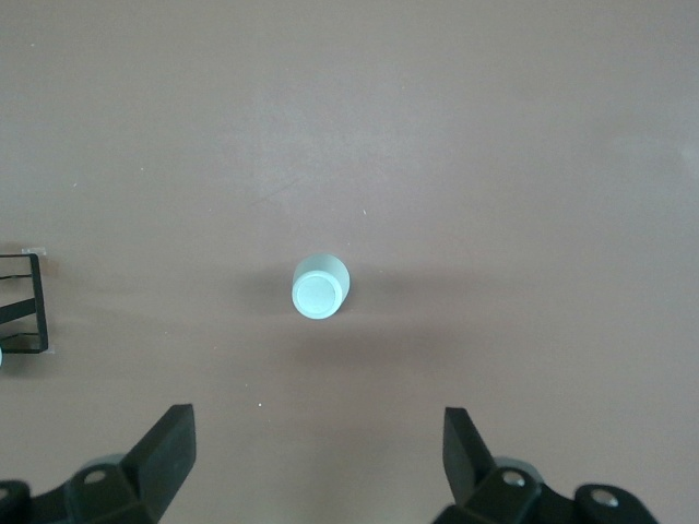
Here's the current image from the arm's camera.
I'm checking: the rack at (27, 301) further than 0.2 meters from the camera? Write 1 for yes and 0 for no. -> 1
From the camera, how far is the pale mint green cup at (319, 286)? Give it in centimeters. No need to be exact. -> 47
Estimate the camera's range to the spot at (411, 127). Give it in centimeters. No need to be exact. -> 53
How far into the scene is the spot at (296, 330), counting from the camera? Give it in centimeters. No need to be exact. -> 56
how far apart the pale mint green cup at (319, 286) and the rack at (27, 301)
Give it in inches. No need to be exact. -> 15
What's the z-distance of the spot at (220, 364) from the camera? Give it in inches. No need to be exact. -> 22
